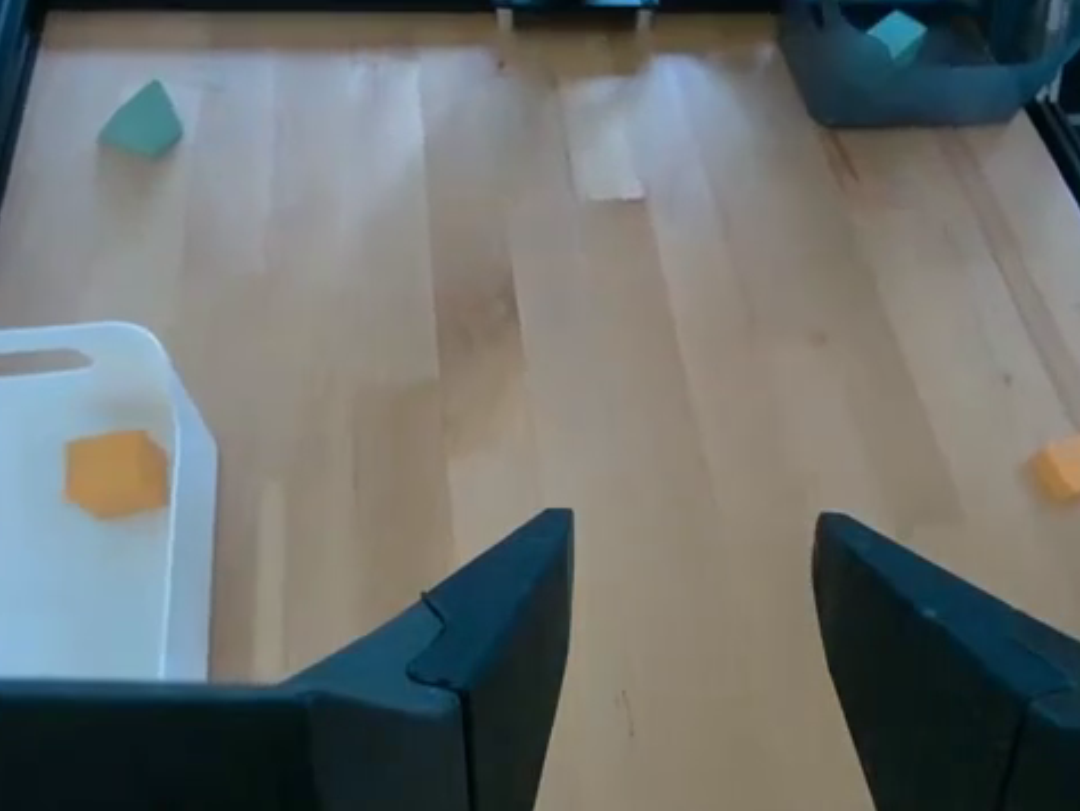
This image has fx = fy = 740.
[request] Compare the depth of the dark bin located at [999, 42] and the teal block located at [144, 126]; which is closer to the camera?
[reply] The teal block
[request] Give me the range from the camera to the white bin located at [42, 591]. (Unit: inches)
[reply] About 13.5 inches
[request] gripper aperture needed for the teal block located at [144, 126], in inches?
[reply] About 1.7 inches
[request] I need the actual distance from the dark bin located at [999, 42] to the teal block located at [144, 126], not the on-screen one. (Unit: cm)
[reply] About 64.1 centimeters
